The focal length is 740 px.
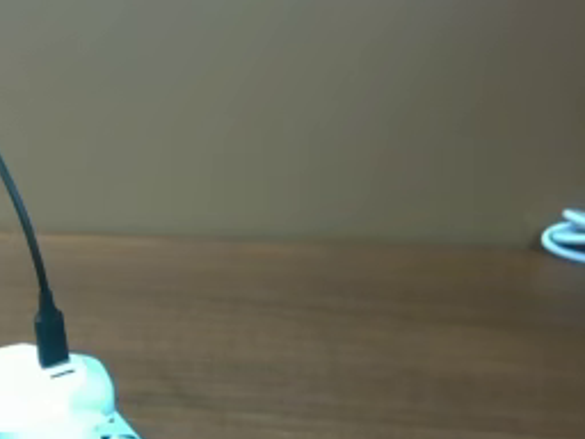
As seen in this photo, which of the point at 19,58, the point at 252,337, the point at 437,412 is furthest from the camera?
the point at 19,58

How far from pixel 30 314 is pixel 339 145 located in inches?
11.35

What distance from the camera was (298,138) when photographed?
2.058 ft

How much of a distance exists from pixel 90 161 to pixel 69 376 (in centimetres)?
31.1

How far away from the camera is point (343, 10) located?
592 millimetres

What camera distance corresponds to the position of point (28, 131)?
0.59 metres

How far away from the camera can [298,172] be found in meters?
0.64

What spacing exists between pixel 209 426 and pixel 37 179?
305 mm

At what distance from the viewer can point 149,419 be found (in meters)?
0.40

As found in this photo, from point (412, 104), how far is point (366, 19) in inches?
3.09

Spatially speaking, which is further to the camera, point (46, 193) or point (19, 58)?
point (46, 193)

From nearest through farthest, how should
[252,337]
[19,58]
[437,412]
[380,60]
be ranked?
[437,412] < [252,337] < [19,58] < [380,60]

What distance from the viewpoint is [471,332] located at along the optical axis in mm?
535

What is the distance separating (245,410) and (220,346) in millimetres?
68

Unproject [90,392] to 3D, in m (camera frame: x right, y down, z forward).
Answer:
(-0.093, 0.080, 0.331)

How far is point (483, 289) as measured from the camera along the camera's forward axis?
0.60 meters

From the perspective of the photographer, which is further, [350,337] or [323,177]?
[323,177]

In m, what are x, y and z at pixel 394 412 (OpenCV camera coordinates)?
(0.056, 0.110, 0.439)

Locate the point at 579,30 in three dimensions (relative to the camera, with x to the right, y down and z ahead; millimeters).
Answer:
(209, -141, 623)

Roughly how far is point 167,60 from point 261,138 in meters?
0.10

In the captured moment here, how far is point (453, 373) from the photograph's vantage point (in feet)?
1.59

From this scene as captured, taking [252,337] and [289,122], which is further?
[289,122]

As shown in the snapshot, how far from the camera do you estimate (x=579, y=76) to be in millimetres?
638
